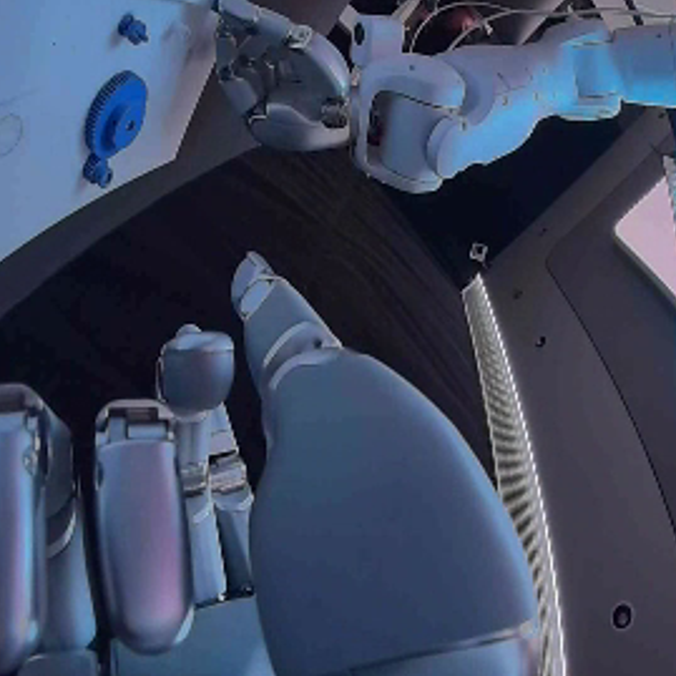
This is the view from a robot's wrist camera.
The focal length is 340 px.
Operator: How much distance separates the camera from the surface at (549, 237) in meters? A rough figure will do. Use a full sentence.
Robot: The surface at (549, 237) lies at roughly 2.5 m from the camera.
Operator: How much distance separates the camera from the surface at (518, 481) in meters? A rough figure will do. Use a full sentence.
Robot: The surface at (518, 481) lies at roughly 1.6 m from the camera.
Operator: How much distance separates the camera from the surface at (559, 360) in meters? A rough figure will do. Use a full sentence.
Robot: The surface at (559, 360) lies at roughly 1.8 m from the camera.
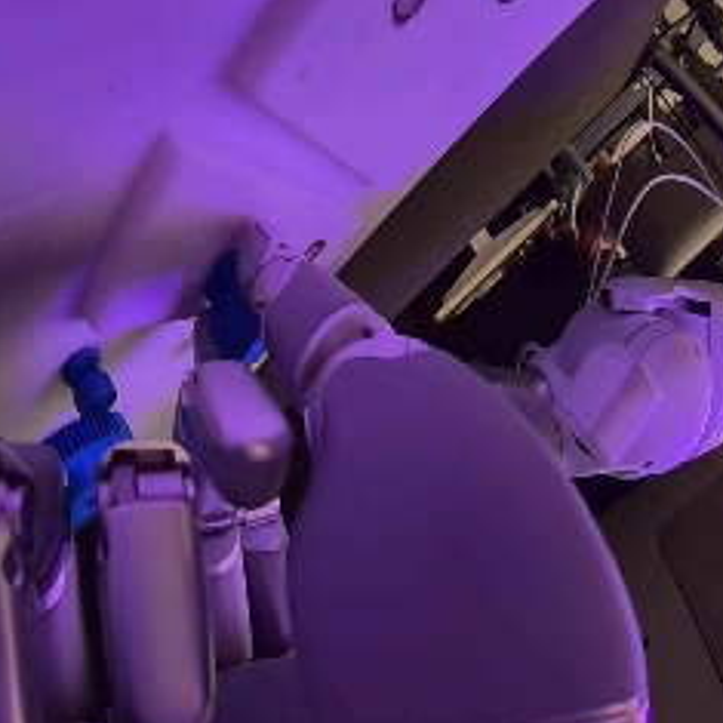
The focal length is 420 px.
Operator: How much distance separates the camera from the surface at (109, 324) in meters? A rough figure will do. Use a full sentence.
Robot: The surface at (109, 324) lies at roughly 0.1 m from the camera.
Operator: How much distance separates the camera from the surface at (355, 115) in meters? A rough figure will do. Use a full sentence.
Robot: The surface at (355, 115) lies at roughly 0.1 m from the camera.
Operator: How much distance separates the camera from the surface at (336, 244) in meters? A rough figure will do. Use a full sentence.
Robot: The surface at (336, 244) lies at roughly 0.2 m from the camera.
